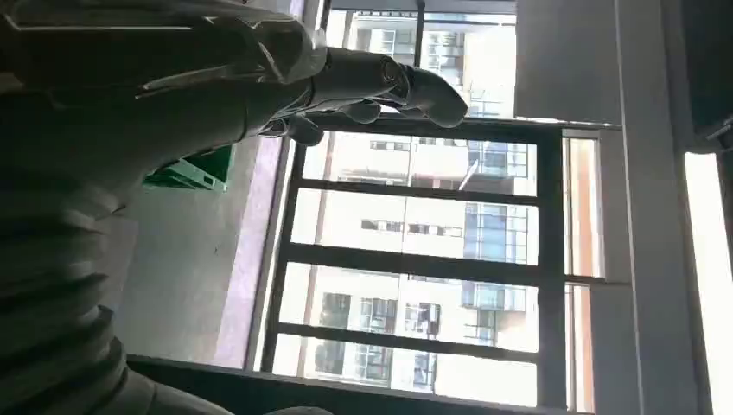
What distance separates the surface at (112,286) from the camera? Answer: 40.0 cm.
